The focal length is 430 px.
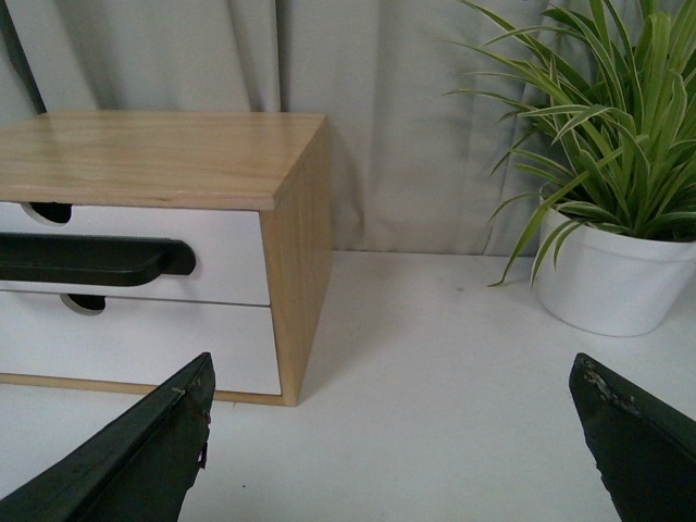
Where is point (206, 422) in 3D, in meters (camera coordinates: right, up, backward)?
(-0.031, -0.034, -0.095)

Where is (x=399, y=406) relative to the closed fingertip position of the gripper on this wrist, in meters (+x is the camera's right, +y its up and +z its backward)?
(0.040, -0.109, -0.304)

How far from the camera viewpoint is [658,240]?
17.45 inches

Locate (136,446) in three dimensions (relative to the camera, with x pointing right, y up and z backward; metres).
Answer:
(-0.034, -0.029, -0.070)

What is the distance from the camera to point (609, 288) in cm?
45.1

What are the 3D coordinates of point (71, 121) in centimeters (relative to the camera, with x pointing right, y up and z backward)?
(-31.6, 16.6, -49.0)

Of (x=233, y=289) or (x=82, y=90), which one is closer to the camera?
(x=233, y=289)

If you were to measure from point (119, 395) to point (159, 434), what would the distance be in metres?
0.398

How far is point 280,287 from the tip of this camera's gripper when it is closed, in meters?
0.232

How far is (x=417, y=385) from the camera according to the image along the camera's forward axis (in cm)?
42.6

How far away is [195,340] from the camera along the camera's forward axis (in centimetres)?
36.4

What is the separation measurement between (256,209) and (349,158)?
292mm

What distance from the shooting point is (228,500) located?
1.071 feet

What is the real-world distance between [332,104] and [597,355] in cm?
41.2

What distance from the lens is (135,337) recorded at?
371mm

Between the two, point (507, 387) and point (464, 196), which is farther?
point (464, 196)

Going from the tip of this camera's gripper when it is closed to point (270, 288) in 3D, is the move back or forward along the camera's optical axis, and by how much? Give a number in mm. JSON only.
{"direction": "forward", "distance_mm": 225}

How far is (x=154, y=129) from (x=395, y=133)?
0.911 feet

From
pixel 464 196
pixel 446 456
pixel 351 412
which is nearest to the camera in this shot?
pixel 446 456

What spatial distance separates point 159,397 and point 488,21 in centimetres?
51.8

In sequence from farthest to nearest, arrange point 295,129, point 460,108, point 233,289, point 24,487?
point 460,108
point 295,129
point 233,289
point 24,487

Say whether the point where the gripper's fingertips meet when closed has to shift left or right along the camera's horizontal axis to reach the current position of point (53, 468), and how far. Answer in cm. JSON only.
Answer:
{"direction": "left", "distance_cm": 5.3}

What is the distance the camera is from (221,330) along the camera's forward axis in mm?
354

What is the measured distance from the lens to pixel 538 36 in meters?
0.455

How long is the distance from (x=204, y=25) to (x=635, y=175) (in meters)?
0.476

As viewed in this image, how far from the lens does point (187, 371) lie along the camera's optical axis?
8.9 centimetres

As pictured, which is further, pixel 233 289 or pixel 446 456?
pixel 446 456
